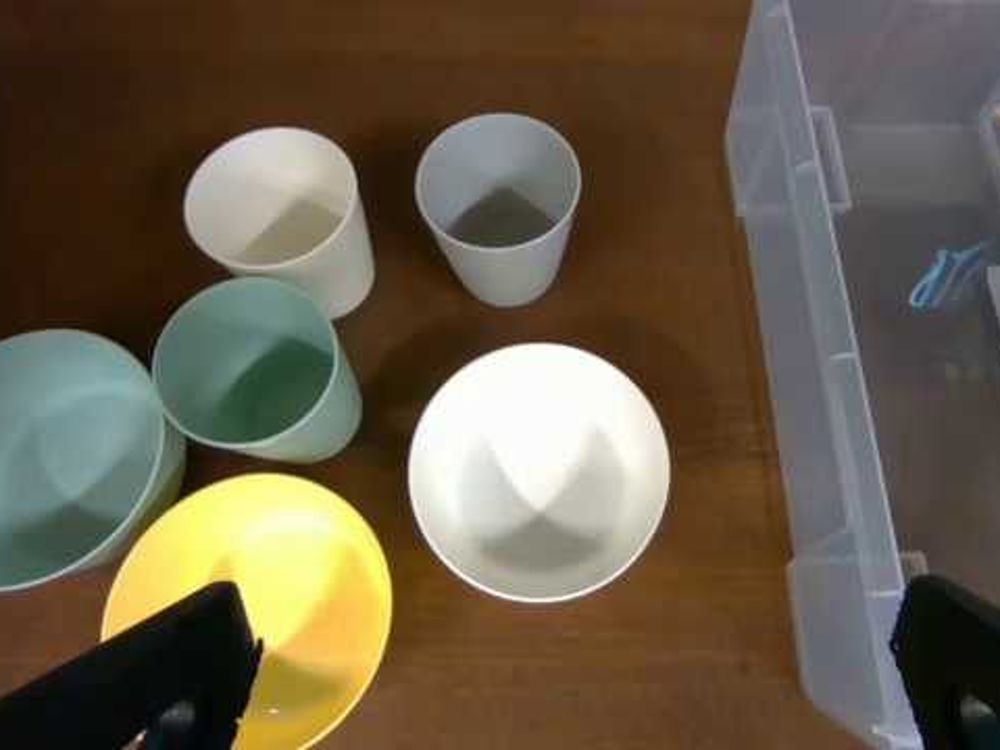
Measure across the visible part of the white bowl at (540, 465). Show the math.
Real span ~ 12.1 cm
Edges: (409, 472), (667, 472)
Span in the image = 667 - 409 = 258 px
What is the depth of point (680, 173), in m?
0.42
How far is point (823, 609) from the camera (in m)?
0.28
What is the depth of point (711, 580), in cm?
34.2
